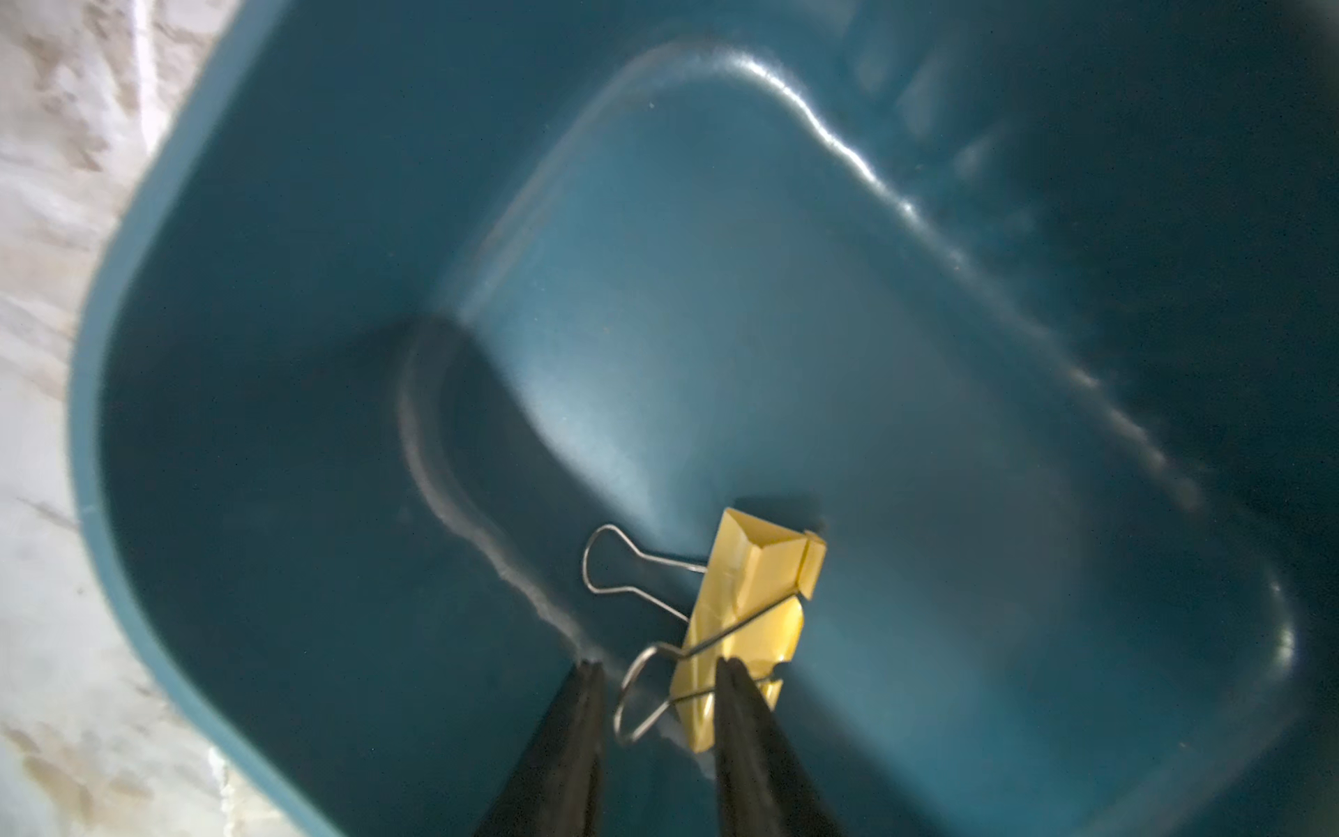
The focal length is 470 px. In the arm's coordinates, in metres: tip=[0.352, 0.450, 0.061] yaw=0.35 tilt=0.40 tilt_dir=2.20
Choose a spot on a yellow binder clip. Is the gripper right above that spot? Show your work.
Yellow binder clip: pixel (764, 562)
Spot straight below the gripper: (676, 604)
Offset right in the image ≈ 0.022 m
Offset up in the image ≈ 0.016 m
Image right, in the arm's axes = (cos(yaw), sin(yaw)) = (cos(0.35), sin(0.35)) = (0.939, 0.343)
Image up, in the arm's axes = (-sin(yaw), cos(yaw)) = (-0.343, 0.939)
Move = offset right · image right + offset up · image up = 0.022 · (0.939, 0.343) + 0.016 · (-0.343, 0.939) = (0.015, 0.023) m
Target = tip + move = (0.352, 0.450) + (0.015, 0.023) = (0.367, 0.473) m
Length of the move = √(0.015² + 0.023²) = 0.027 m
Lined up (within 0.02 m)? 0.027 ≥ 0.02, so no
